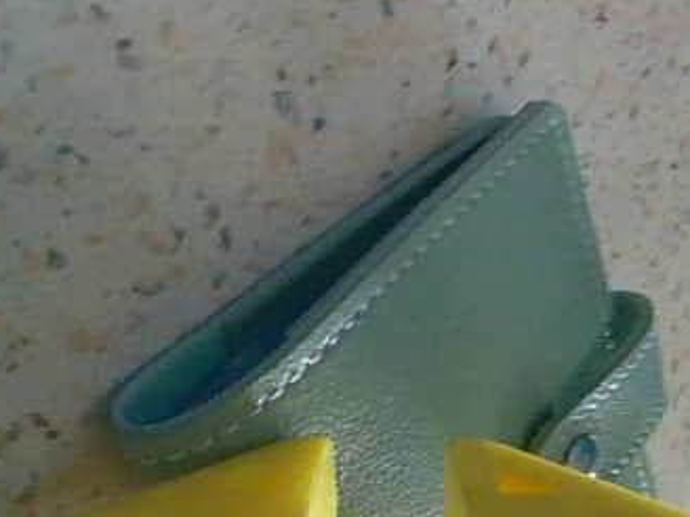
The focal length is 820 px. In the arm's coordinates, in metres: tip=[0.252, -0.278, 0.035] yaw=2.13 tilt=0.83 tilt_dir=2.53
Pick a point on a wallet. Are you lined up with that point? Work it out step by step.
Wallet: pixel (453, 316)
Where the gripper would land if lowered vertically: (341, 454)
Offset right in the image ≈ 0.020 m
Offset up in the image ≈ 0.013 m
Image right, in the arm's axes = (cos(yaw), sin(yaw)) = (cos(2.13), sin(2.13)) = (-0.531, 0.848)
Image up, in the arm's axes = (-sin(yaw), cos(yaw)) = (-0.848, -0.531)
Move = offset right × image right + offset up × image up = 0.020 × (-0.531, 0.848) + 0.013 × (-0.848, -0.531) = (-0.022, 0.010) m
Target = tip + move = (0.252, -0.278) + (-0.022, 0.010) = (0.230, -0.268) m
Length of the move = √((-0.022)² + 0.010²) = 0.024 m
Lined up (within 0.02 m)? 0.024 ≥ 0.02, so no
